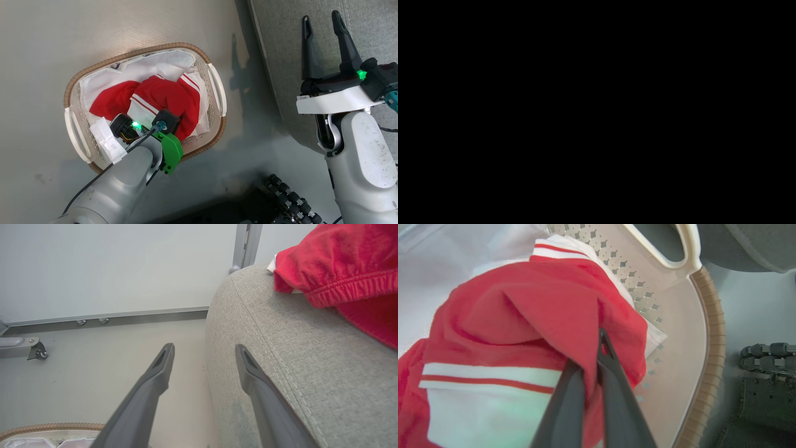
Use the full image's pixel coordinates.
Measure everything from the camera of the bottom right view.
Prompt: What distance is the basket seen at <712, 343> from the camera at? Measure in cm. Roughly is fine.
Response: The depth is 13cm.

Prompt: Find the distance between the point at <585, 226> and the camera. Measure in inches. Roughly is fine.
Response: Its depth is about 6in.

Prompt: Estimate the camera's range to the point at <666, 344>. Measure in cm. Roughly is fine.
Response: 16cm, roughly.

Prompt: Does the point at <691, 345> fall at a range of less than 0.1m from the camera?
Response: no

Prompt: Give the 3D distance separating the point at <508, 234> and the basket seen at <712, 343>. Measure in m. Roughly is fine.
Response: Roughly 0.19m.

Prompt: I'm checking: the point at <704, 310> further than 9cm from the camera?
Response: yes

